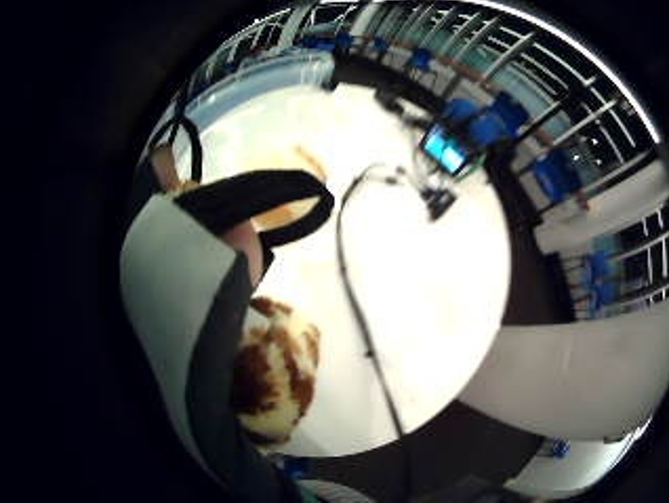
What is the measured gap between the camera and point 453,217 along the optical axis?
295 millimetres

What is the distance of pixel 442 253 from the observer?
26.7 cm

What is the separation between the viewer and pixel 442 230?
284 mm

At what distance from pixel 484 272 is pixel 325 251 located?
0.319 metres

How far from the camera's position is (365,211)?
0.960ft

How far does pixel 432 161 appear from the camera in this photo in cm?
35.5

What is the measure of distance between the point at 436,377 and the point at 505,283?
27.3 cm

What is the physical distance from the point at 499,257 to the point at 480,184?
228 millimetres

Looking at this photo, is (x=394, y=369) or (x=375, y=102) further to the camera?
(x=375, y=102)

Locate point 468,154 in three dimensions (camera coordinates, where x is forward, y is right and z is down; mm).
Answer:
(259, 276, -226)

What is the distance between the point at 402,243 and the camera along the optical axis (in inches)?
10.74

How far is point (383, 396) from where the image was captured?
190 millimetres

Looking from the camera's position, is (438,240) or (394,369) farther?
(438,240)

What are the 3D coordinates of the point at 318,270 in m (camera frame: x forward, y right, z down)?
(0.253, -0.024, 0.027)

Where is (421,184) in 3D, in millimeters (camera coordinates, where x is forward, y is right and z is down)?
(324, 182, -151)

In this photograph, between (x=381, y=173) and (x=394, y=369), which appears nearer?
(x=394, y=369)

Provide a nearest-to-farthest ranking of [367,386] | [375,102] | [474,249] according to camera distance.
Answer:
[367,386]
[474,249]
[375,102]

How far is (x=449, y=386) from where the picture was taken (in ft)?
0.590

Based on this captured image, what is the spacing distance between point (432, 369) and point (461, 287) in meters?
0.158

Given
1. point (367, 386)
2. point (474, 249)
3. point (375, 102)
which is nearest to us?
point (367, 386)

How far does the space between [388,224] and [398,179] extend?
0.116 meters

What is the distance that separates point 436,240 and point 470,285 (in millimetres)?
111

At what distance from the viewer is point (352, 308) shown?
0.239m
